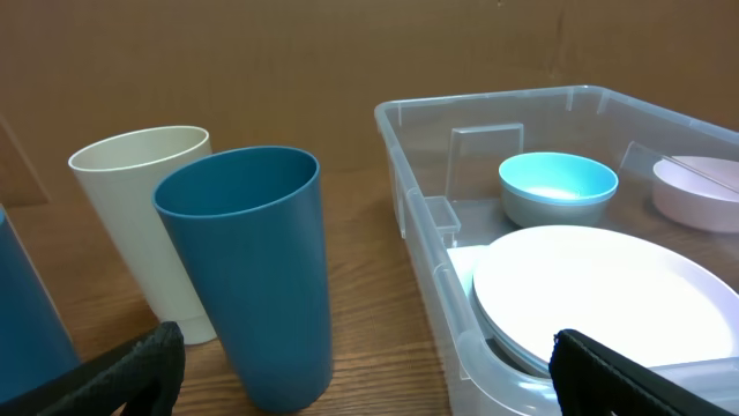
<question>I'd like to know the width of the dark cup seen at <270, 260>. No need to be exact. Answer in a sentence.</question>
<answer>The width of the dark cup seen at <270, 260> is 7 cm.</answer>
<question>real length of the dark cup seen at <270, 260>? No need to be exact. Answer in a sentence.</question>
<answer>At full length, the dark cup seen at <270, 260> measures close to 17 cm.</answer>
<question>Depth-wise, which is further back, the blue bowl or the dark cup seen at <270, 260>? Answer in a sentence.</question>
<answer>In terms of distance to the camera, between the blue bowl and the dark cup seen at <270, 260> the larger belongs to the blue bowl.</answer>
